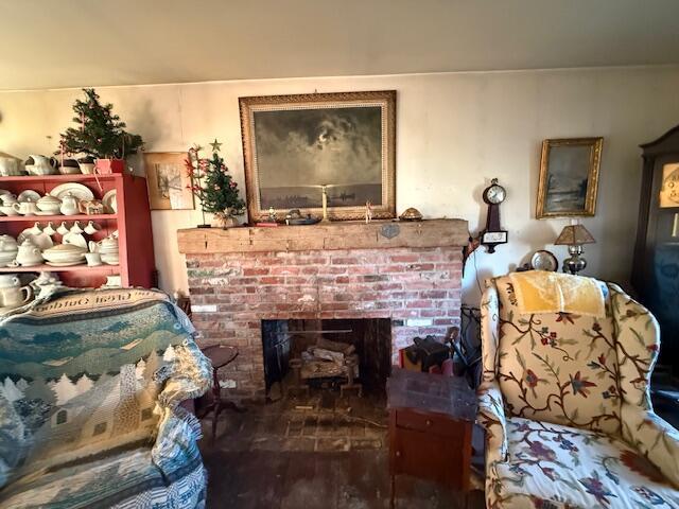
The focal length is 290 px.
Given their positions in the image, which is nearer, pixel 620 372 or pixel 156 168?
pixel 620 372

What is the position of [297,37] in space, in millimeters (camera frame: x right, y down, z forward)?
(-233, -1206, 1619)

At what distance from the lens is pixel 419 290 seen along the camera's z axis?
6.97 feet

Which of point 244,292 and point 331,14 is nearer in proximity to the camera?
point 331,14

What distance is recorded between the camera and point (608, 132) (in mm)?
2123

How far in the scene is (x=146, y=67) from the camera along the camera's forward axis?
6.30ft

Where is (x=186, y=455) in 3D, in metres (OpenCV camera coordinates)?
(-0.63, 0.82, 1.19)

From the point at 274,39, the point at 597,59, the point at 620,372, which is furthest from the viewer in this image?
the point at 597,59

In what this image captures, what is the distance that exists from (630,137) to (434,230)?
162 centimetres

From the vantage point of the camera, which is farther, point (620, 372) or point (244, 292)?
point (244, 292)

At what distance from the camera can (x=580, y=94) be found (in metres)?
2.10

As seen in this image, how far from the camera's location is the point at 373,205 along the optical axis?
2.22 m

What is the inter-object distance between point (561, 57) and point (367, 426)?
274 cm

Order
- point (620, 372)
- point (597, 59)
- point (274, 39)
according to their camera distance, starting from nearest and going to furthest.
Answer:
point (620, 372), point (274, 39), point (597, 59)

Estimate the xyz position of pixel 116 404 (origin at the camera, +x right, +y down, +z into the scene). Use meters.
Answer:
(-1.05, 0.71, 1.37)

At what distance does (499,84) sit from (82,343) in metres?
3.00

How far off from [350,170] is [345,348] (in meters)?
1.41

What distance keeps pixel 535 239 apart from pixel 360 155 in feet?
4.89

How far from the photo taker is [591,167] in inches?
84.0

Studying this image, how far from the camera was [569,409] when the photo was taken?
135cm

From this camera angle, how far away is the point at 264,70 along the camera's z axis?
6.56ft

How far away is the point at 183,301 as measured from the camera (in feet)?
7.64

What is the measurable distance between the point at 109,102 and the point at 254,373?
7.65 ft
